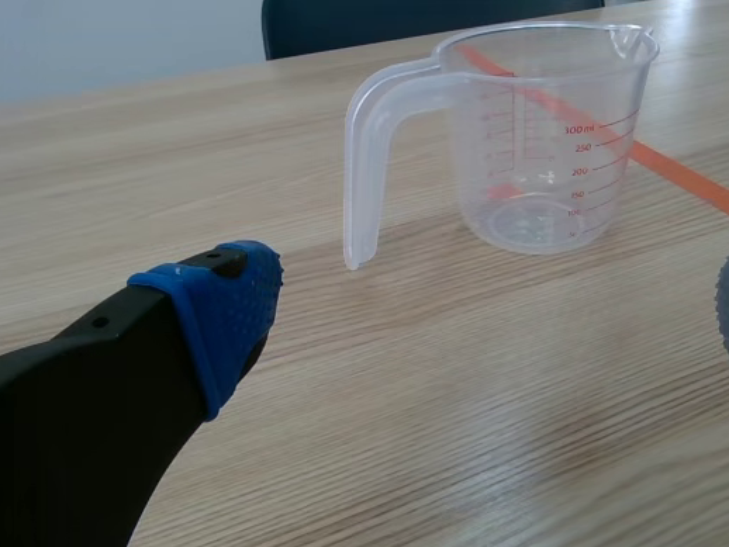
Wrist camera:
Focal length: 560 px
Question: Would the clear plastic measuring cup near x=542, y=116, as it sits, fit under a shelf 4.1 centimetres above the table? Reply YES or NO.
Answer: NO.

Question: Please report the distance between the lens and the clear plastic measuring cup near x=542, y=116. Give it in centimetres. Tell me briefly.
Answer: The clear plastic measuring cup near x=542, y=116 lies at roughly 21.1 centimetres from the camera.

